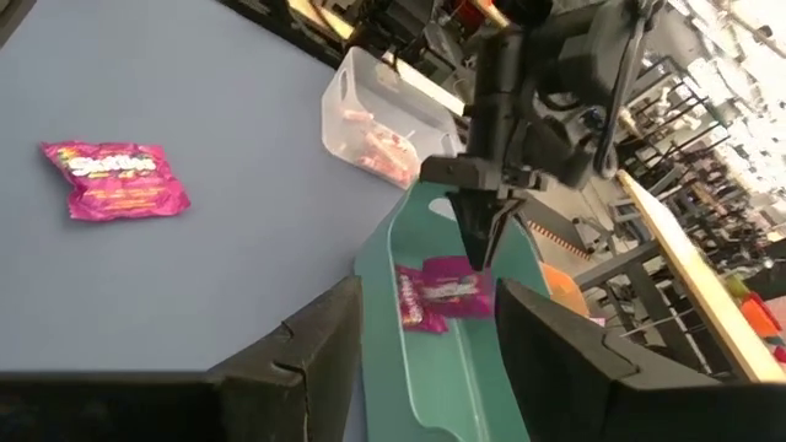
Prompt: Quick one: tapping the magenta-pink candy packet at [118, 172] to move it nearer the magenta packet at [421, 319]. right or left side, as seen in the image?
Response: left

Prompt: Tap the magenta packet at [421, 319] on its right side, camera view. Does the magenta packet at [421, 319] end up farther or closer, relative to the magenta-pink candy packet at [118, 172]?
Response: closer

